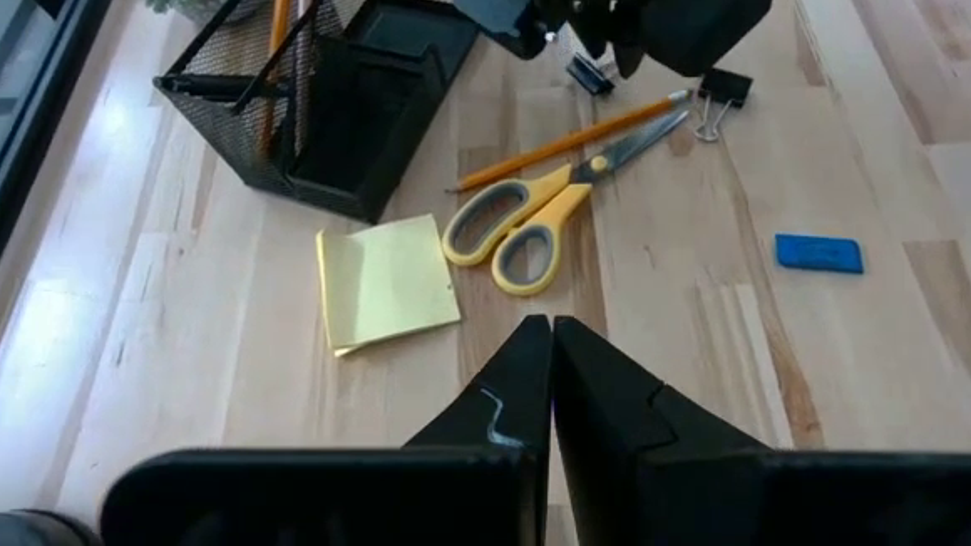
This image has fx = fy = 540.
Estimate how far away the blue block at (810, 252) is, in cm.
30.9
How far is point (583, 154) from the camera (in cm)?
37.3
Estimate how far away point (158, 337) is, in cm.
33.5
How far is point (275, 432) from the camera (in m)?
0.303
